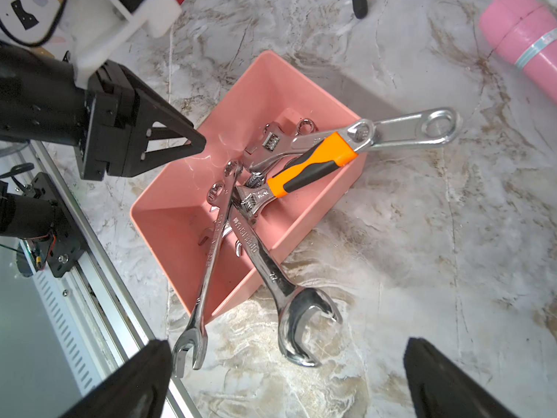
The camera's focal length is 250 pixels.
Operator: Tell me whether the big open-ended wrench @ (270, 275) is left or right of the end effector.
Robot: Confirmed: left.
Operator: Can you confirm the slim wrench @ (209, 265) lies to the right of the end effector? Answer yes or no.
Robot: no
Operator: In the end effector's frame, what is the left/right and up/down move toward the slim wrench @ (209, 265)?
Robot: The gripper should go 8.1cm to the left and 6.7cm down.
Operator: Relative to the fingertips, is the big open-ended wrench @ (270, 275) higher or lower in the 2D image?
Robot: In the 2D image, the big open-ended wrench @ (270, 275) appears higher than the fingertips.
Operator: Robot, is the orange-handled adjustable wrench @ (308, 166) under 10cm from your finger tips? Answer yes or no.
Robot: no
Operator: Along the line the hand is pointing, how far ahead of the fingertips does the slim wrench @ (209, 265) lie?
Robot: Approximately 13.2cm.
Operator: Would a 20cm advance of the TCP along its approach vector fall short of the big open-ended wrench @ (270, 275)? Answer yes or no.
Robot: no
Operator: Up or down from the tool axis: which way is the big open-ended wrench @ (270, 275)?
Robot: The gripper should go down.
